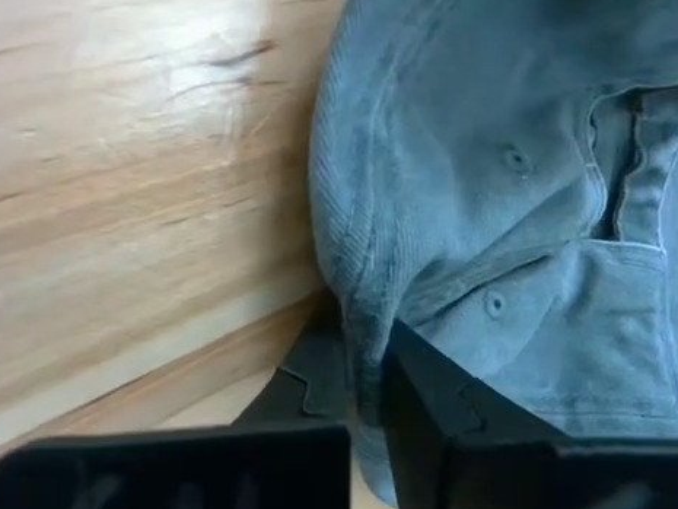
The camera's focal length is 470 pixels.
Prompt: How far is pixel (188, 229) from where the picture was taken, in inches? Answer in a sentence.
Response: The estimated depth of pixel (188, 229) from the camera is 3.2in.

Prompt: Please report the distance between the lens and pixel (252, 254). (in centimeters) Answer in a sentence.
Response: Pixel (252, 254) appears at a camera distance of 9.1cm.

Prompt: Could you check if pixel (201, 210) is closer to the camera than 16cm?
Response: Yep

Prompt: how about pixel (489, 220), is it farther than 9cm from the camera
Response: Yep

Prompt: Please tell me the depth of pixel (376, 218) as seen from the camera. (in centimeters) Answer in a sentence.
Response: Pixel (376, 218) sits 9.2cm from the camera.

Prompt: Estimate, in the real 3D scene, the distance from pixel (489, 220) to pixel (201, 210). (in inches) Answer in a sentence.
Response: The Euclidean distance from pixel (489, 220) to pixel (201, 210) measures 2.8in.

